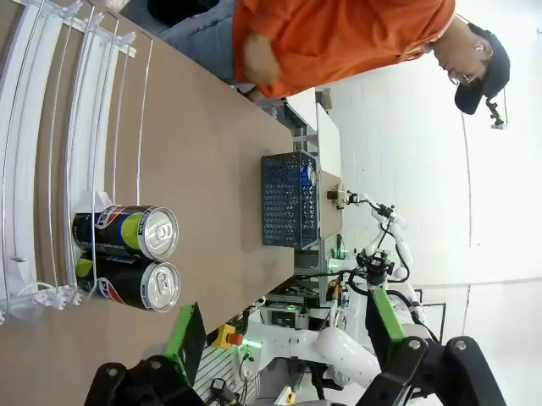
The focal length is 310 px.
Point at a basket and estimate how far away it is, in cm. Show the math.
Position in the image: (289, 196)
Edge pixels: (289, 153), (290, 247)
Span in the image = sqrt((290 - 289)^2 + (247 - 153)^2) = 94 px
Real span ≈ 27.7 cm
Distance = focal length * real span / span in the image = 310 * 27.7 / 94 = 91.4 cm
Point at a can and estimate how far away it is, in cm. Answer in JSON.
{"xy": [127, 230], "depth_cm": 28.8}
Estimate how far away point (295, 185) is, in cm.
88.7
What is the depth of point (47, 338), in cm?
28.5
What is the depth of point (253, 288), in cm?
87.7
